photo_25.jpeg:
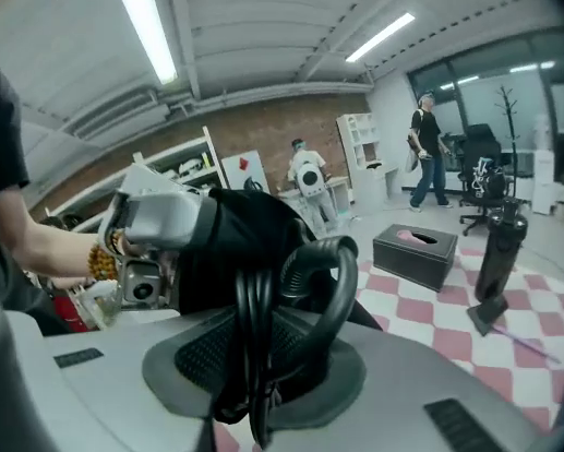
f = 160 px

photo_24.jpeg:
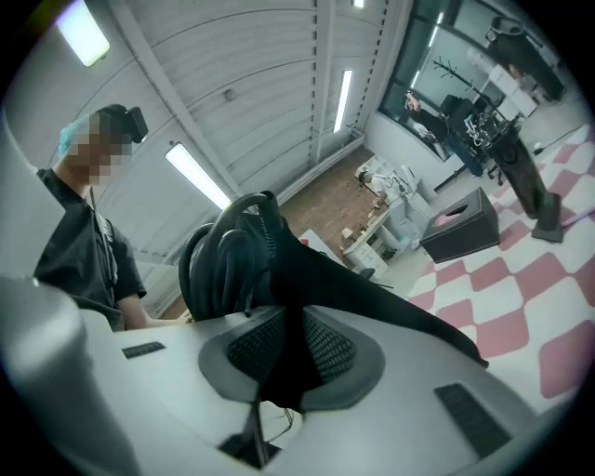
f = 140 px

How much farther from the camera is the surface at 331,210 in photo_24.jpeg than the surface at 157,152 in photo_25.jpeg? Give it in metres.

1.02 meters

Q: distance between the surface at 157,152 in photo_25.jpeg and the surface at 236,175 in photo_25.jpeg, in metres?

1.62 meters

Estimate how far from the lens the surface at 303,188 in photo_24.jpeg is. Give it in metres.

3.50 meters

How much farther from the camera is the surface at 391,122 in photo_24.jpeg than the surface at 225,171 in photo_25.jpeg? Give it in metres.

0.37 meters

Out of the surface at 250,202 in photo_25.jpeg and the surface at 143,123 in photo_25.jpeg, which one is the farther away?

the surface at 143,123 in photo_25.jpeg

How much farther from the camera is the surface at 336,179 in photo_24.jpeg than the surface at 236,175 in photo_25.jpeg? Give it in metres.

1.28 meters

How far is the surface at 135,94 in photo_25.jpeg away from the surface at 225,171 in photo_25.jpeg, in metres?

1.68 meters

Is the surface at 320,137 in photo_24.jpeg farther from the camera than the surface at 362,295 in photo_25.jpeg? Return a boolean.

true

